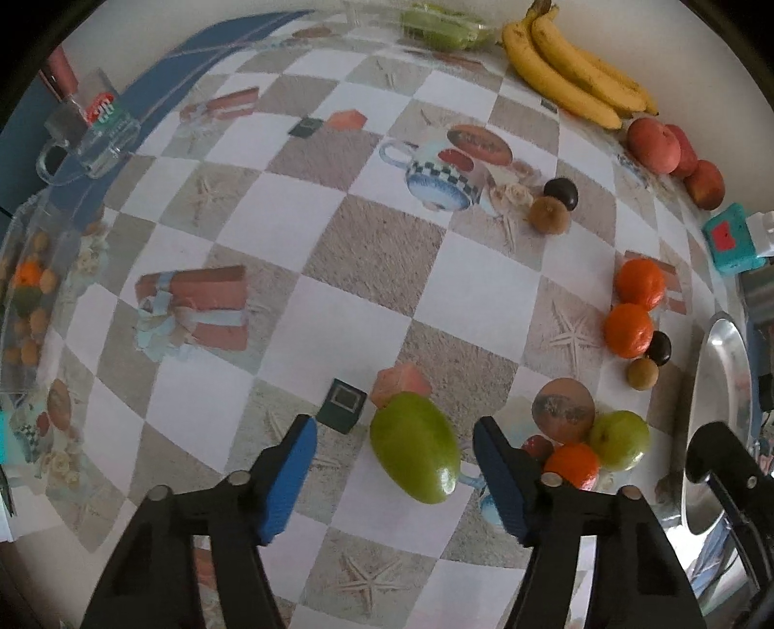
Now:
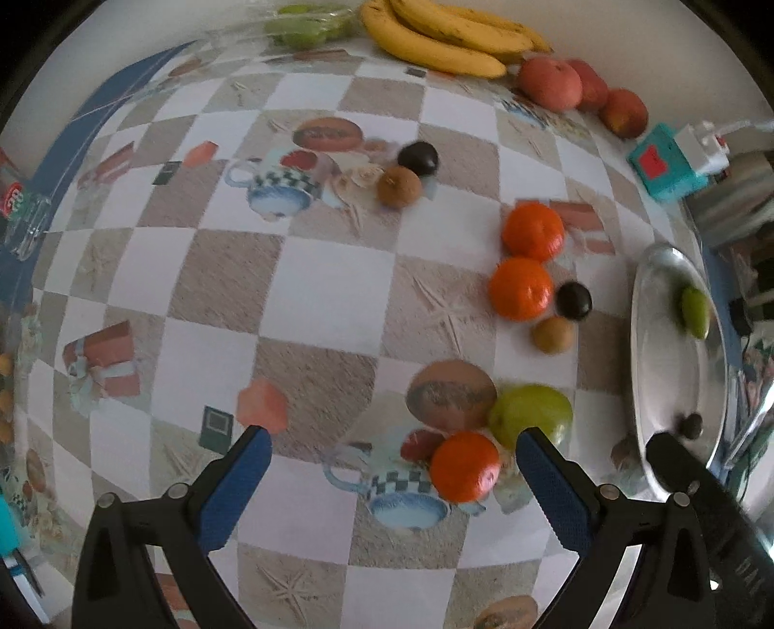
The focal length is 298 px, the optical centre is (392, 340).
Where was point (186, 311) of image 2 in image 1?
[328, 274]
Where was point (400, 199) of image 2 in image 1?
[554, 227]
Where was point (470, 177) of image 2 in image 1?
[595, 221]
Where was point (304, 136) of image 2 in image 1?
[459, 138]
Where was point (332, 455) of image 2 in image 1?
[461, 448]
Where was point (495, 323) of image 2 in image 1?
[602, 354]
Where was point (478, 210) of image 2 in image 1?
[600, 252]
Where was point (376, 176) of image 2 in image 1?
[525, 198]
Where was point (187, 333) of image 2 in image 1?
[326, 297]
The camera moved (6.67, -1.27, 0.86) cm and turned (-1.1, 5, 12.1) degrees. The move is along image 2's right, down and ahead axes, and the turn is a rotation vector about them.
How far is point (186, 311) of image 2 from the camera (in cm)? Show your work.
Match in image 1: (328, 274)
Lens distortion: too large to triangulate
Depth by eye ≈ 14.7 cm
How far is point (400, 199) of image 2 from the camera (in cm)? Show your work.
Match in image 1: (554, 227)
Lens distortion: too large to triangulate
Depth by eye ≈ 15.9 cm
